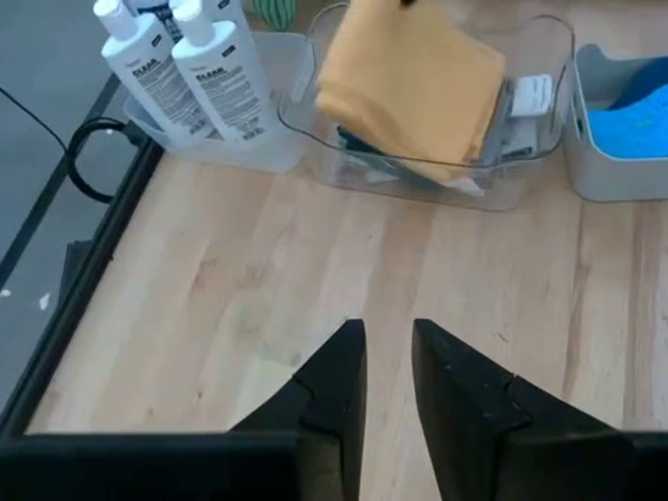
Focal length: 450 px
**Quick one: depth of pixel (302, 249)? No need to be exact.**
48 centimetres.

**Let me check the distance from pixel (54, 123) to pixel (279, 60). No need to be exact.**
181 centimetres.

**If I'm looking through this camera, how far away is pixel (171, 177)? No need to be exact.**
55 centimetres.

